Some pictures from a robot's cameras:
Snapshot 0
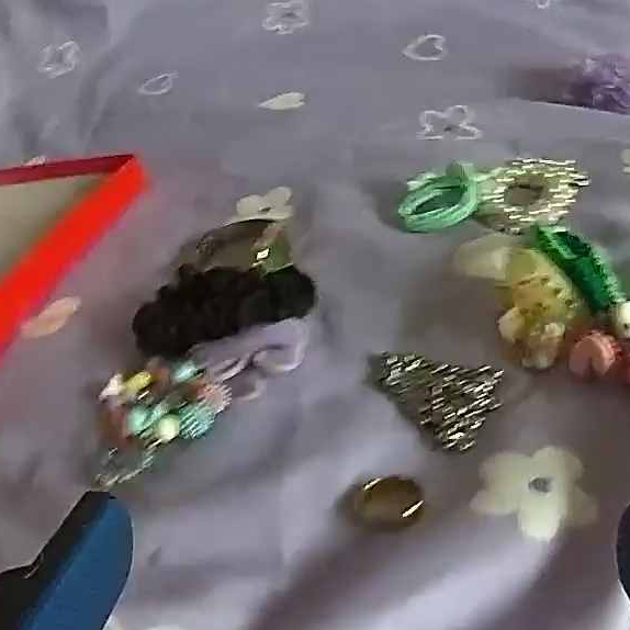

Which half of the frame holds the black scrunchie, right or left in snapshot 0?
left
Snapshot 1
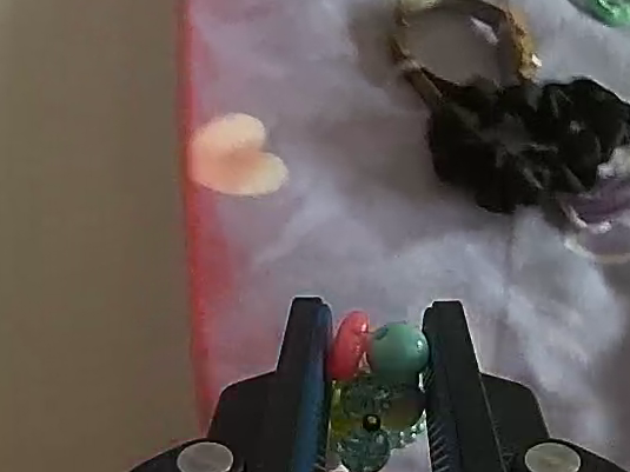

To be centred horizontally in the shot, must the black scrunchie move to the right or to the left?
left
